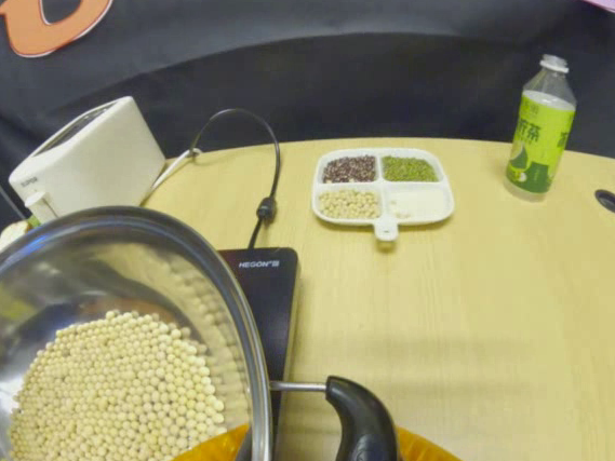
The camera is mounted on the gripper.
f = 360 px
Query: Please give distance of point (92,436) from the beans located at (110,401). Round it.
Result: 3 centimeters
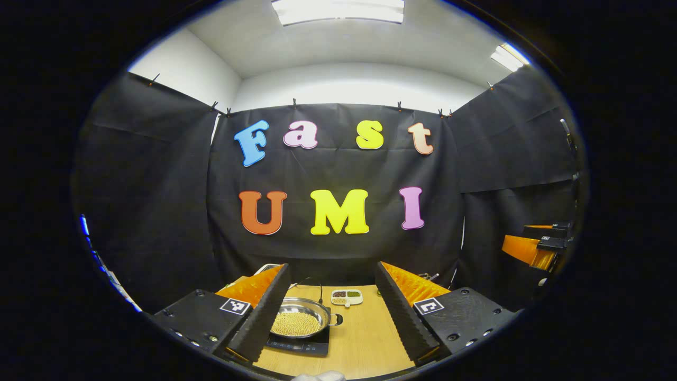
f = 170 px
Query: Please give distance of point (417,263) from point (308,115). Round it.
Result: 133 centimeters
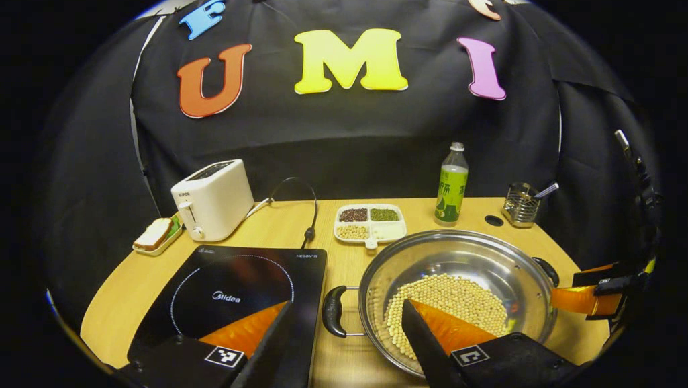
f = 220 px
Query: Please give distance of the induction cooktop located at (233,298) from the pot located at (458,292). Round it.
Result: 32 centimeters
